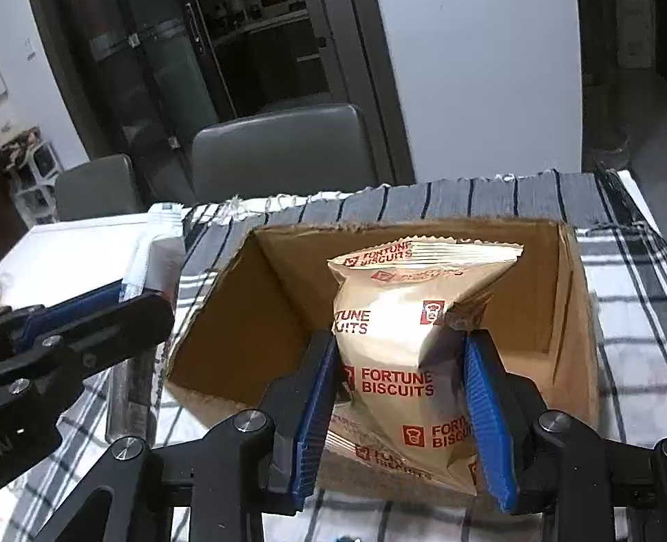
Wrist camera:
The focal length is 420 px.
Query: What's the depth of point column 205, row 540 in this frame?
Result: roughly 0.054 m
Query: So how far away from us is point column 312, row 85 in this picture?
Result: roughly 3.267 m
Query: how far away is point column 527, row 540 from the camera in this shot
Result: roughly 0.227 m
Query: Between point column 242, row 319 and point column 572, row 477, which is at greater depth?
Result: point column 242, row 319
Query: Range to point column 54, row 287?
Result: roughly 0.713 m
